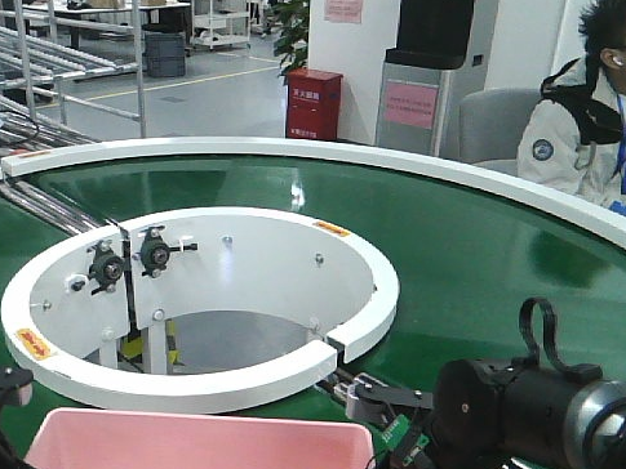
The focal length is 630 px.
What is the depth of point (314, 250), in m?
1.244
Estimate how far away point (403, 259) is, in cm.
118.4
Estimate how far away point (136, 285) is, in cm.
129.8
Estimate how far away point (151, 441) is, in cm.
65.0
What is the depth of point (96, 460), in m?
0.667
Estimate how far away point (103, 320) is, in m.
1.239
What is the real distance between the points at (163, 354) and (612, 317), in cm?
85.3
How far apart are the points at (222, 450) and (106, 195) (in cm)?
98.5
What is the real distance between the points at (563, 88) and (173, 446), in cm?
164.1
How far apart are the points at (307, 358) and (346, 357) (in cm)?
6.6
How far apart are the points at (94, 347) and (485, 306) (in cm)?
72.3
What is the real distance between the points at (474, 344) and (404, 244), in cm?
35.2
